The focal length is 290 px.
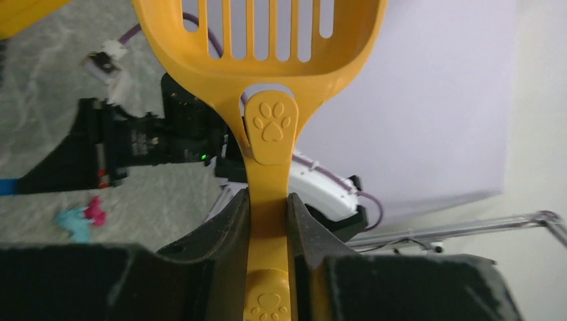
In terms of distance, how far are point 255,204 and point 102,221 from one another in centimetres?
46.9

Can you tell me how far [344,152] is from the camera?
854mm

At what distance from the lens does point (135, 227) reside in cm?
56.7

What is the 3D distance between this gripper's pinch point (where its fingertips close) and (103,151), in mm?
248

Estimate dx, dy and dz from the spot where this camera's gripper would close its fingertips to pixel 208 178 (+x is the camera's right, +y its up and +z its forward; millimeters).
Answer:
(-217, -33, 725)

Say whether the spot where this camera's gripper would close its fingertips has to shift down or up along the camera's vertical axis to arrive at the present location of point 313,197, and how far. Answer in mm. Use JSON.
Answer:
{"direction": "down", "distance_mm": 36}

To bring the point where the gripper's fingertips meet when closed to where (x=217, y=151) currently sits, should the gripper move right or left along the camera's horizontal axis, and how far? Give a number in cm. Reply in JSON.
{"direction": "left", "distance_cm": 7.3}

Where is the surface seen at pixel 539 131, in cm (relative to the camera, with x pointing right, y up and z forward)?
(71.8, 8.7, 79.9)

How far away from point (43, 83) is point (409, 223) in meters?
0.99

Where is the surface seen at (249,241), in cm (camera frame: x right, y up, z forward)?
(-1.5, -3.6, 13.2)

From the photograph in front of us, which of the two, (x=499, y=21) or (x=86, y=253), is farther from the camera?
(x=499, y=21)

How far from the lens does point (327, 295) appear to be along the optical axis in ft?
0.11

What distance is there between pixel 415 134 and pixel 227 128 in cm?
65.4

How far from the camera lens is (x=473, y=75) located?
74.3 cm

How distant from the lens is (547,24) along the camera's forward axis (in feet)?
2.23

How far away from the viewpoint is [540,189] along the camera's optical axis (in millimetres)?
876

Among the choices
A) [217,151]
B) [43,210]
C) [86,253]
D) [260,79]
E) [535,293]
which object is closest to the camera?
[86,253]

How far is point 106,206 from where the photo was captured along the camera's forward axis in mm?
514

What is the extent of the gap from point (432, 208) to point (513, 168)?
258mm

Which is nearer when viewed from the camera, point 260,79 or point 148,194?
point 260,79

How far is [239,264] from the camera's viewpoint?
10.0 centimetres

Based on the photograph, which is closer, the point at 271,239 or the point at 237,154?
the point at 271,239

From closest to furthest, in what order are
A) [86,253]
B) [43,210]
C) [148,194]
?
1. [86,253]
2. [43,210]
3. [148,194]

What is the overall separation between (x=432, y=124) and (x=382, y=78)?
0.665 feet

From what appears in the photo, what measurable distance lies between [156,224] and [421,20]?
30.47 inches

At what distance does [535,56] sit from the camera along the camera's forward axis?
71.4cm

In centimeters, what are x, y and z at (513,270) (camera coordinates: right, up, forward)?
(81.4, -38.1, 100.6)
